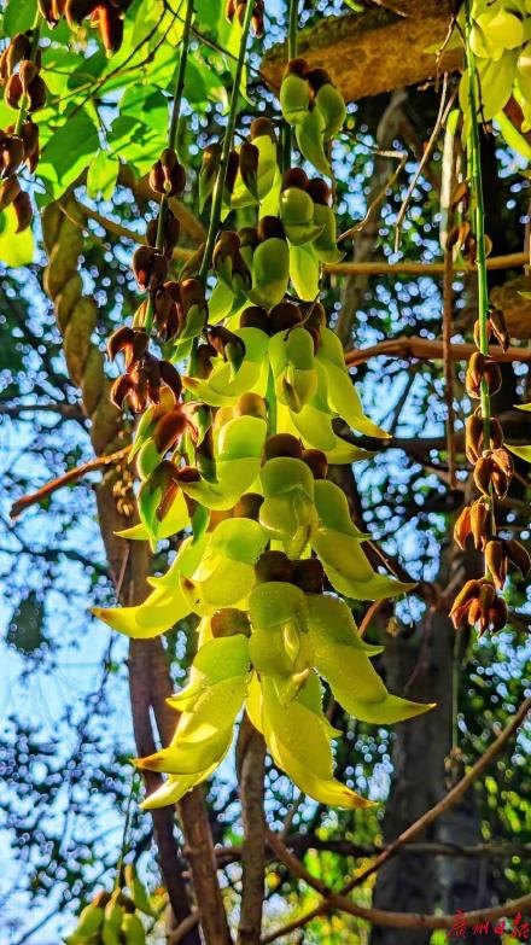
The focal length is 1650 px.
Query: Which has more distance from the camera: the green flower pod located at (303, 748) or the thin twig located at (424, 158)? Reply in plain English.
Result: the thin twig
Query: How much distance separates the camera from point (225, 611)? (Unit: cm) Reply in plain English.
Result: The camera is 57.5 centimeters from point (225, 611).
Query: The green leaf located at (68, 153) and point (287, 392): which is further from the camera? Reply in plain English.
Result: Farther: the green leaf located at (68, 153)
Query: Quick one: depth of point (290, 503)? (Unit: cm) Reply in plain English.
Result: Roughly 57.0 centimeters.
